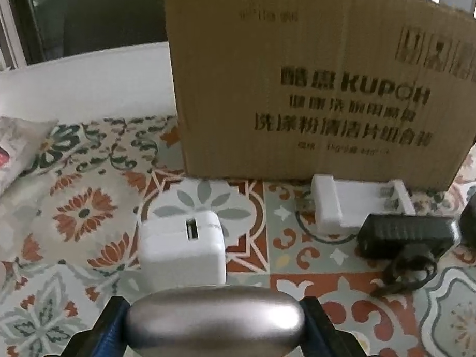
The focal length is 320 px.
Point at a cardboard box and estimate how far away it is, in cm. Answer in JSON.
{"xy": [300, 73], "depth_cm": 16.9}
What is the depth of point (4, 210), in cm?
24.3
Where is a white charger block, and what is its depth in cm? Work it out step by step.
Location: (180, 249)
Edges: (138, 254), (224, 246)
Span in pixels = sqrt((224 - 138)^2 + (254 - 246)^2) = 86 px
Actual span: about 4.3 cm
Depth = focal length * actual span / span in pixels = 320 * 4.3 / 86 = 16.0 cm
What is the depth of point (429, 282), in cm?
17.5
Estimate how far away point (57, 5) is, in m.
1.180
